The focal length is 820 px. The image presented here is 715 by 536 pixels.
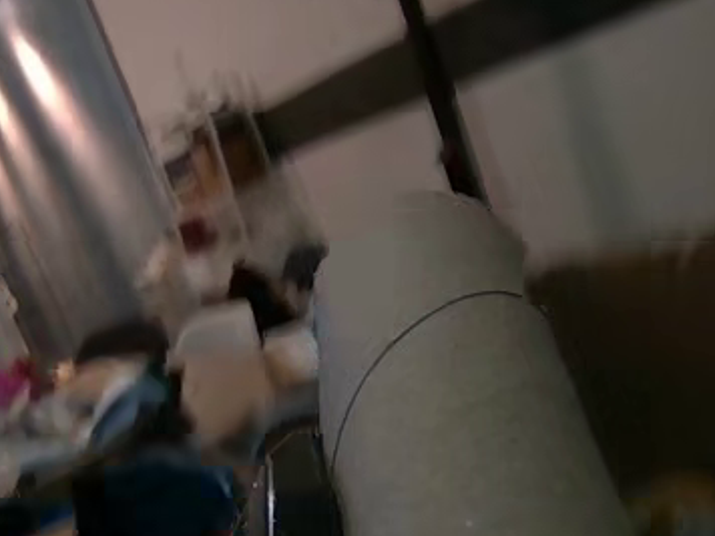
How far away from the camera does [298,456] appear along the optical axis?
77 mm

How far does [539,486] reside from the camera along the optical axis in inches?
2.76

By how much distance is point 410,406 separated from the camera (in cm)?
7.6

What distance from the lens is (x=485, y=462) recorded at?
7.0 cm

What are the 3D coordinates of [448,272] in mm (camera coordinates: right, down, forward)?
(11, 0, 98)

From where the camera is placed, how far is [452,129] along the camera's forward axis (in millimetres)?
1189

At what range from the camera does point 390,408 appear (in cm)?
7.7

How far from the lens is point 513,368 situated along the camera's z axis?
3.23 inches

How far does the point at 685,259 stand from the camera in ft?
1.591

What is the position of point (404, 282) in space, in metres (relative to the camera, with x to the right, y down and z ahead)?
(0.005, 0.002, 0.096)

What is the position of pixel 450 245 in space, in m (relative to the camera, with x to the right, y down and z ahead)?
(0.012, -0.003, 0.104)

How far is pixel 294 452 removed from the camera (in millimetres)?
78
